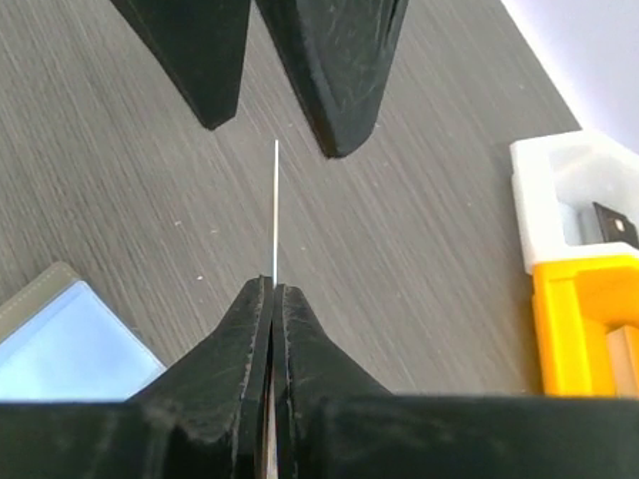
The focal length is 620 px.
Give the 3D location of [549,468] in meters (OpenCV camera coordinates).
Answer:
(0.012, 0.012, 0.033)

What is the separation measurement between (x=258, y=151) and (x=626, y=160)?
0.334 meters

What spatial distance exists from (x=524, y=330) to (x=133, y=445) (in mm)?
491

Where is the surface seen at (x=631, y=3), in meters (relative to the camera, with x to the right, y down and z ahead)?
(0.326, -0.248, 0.658)

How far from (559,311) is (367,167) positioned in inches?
6.86

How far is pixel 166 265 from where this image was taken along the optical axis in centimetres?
33.5

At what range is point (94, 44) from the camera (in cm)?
36.9

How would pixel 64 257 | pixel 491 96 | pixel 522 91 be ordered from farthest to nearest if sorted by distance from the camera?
pixel 522 91, pixel 491 96, pixel 64 257

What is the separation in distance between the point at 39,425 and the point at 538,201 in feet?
1.679

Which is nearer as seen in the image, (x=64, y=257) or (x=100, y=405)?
(x=100, y=405)

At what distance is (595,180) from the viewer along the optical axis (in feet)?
1.849

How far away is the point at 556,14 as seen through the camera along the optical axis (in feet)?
2.339

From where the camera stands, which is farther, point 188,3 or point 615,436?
point 188,3

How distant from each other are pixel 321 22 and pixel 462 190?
1.349ft

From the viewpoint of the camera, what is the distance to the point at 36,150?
1.043ft

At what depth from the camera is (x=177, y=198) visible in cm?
35.7

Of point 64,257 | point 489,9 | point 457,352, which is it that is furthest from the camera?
point 489,9

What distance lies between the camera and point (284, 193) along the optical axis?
40.8cm

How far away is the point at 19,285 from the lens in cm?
28.5

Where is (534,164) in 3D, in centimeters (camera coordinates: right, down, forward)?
(17.9, -6.3, 52.6)

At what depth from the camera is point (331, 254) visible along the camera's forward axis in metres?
0.409

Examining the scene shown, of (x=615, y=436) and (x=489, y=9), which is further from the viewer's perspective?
(x=489, y=9)

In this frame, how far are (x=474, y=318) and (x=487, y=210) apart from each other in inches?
4.38
